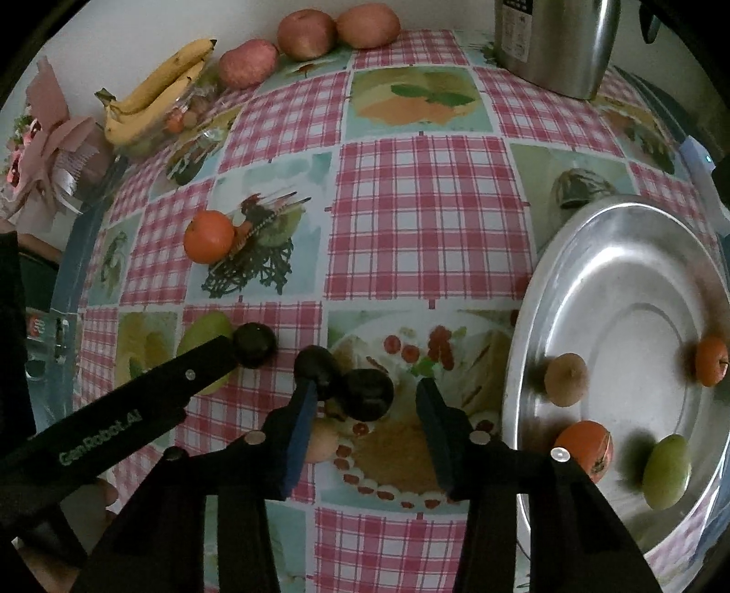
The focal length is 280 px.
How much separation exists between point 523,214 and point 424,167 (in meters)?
0.071

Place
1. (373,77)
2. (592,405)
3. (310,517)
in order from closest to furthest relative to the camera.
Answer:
(592,405), (310,517), (373,77)

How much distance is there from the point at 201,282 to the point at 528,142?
0.270 meters

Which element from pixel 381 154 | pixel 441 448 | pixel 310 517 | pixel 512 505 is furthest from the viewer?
pixel 381 154

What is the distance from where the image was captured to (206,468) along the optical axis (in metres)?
0.061

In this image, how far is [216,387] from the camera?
0.485 feet

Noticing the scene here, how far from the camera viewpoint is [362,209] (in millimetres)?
168

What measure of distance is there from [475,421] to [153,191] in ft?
1.267

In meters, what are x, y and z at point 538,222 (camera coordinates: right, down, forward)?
(0.107, -0.056, 0.141)

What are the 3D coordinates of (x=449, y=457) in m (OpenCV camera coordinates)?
(0.023, 0.039, 0.066)

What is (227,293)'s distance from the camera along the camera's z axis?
18.0 centimetres

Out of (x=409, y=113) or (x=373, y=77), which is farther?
(x=373, y=77)

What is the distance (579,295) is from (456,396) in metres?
0.091

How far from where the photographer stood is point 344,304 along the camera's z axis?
158 millimetres

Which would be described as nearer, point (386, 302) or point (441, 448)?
point (441, 448)

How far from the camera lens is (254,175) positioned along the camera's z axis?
0.199 meters

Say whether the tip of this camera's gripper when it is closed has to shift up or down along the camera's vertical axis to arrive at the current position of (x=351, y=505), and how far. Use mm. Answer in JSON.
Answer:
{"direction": "down", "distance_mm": 73}

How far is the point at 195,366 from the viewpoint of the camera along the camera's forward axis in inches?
4.24

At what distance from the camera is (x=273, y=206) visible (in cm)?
18.6

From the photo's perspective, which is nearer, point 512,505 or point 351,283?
point 512,505

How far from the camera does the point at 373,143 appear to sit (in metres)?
0.178

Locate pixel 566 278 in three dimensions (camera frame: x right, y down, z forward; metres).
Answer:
(0.107, -0.019, 0.119)

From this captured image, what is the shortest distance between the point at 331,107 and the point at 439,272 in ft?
0.589

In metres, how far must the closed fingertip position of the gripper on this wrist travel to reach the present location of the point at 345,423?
0.030

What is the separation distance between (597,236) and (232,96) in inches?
16.53

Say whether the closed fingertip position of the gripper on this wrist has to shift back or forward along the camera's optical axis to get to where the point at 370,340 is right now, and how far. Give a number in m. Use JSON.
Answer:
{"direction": "forward", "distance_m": 0.021}

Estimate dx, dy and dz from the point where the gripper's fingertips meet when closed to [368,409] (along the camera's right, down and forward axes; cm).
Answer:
(0.1, 0.8, -0.4)
